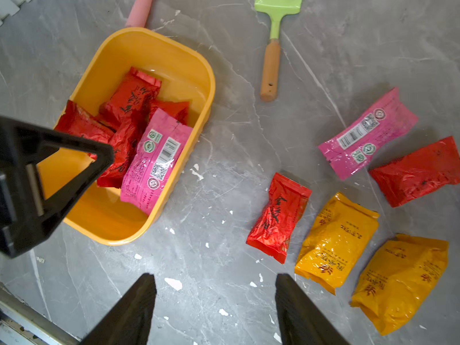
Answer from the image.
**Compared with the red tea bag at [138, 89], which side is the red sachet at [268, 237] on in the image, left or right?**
Right.

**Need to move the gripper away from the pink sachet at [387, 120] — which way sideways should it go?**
Left.

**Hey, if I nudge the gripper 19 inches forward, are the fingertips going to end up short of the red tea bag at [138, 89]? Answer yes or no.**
No.

